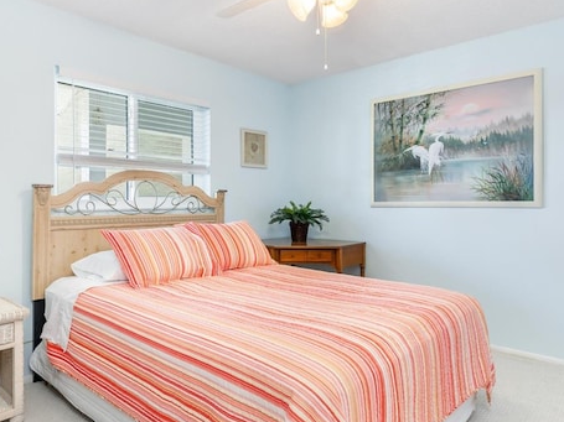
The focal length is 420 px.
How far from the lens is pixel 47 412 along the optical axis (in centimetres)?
226

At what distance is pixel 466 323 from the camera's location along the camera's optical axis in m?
2.14

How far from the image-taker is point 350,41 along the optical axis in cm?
336

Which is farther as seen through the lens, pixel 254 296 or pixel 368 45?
pixel 368 45

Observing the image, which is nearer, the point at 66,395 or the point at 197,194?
the point at 66,395

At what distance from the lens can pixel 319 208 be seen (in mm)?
4412

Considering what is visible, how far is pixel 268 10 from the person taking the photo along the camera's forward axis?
9.09ft

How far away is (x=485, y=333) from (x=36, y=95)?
9.96 feet

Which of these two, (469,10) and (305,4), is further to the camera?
(469,10)

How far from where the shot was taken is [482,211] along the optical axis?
11.3ft

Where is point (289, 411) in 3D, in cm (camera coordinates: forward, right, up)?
(123, 2, -58)

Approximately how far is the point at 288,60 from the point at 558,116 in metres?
2.13

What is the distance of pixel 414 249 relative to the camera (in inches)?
150

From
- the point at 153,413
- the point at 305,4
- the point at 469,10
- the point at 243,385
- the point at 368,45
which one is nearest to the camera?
the point at 243,385

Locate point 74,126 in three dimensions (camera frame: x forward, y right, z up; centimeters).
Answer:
(285, -147, 60)

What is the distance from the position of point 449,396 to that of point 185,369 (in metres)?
1.17

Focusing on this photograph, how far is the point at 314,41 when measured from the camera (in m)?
3.33

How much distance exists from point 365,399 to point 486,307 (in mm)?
2483

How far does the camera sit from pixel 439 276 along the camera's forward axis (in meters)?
3.67

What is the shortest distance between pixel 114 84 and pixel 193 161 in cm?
94

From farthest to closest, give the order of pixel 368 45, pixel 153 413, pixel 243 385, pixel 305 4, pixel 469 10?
pixel 368 45
pixel 469 10
pixel 305 4
pixel 153 413
pixel 243 385

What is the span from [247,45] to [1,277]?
245 cm

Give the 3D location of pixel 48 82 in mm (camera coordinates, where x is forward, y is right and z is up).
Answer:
(2666, -1555, 860)
